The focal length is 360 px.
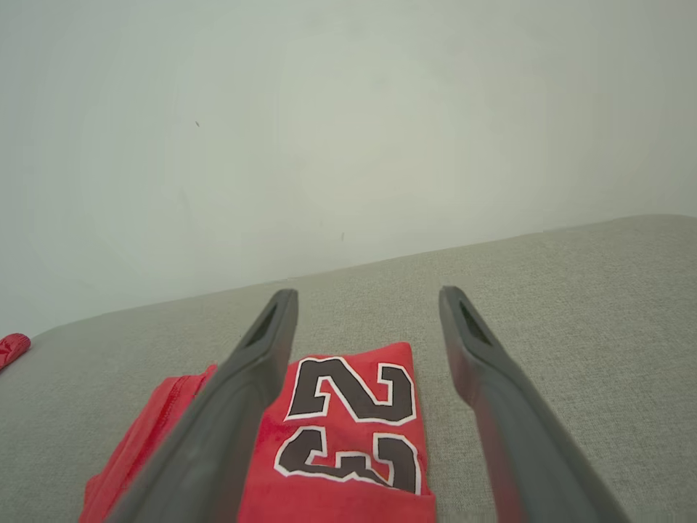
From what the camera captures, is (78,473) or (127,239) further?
(127,239)

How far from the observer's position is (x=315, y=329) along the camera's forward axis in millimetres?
358

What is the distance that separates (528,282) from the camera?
1.101 ft

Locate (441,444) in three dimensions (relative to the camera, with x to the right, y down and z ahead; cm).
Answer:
(5.7, 11.2, 20.6)

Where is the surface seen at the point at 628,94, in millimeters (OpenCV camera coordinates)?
(414, -249, 499)

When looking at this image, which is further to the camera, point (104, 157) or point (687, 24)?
point (104, 157)

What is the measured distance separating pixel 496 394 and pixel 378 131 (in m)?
0.563

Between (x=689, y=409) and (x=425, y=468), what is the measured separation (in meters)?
0.160

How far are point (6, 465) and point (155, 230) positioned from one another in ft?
1.571

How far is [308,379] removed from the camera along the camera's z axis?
0.760 feet

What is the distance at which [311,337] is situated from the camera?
34.7 cm

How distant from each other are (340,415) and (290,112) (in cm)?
51.7

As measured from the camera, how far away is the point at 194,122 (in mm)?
628

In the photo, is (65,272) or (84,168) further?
(65,272)

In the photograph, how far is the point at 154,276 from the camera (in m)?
0.757

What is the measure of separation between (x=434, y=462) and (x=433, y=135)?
499mm

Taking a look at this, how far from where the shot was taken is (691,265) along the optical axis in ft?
0.975

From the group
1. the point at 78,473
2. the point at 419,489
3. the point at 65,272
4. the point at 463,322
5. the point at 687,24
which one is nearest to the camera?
the point at 463,322

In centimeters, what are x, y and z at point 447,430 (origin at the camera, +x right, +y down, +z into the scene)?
(6.3, 10.7, 21.4)

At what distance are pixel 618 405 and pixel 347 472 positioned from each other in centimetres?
16.9

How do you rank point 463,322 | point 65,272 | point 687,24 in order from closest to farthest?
point 463,322, point 687,24, point 65,272

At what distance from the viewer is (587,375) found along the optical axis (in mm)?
219

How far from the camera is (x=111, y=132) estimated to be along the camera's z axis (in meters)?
0.659
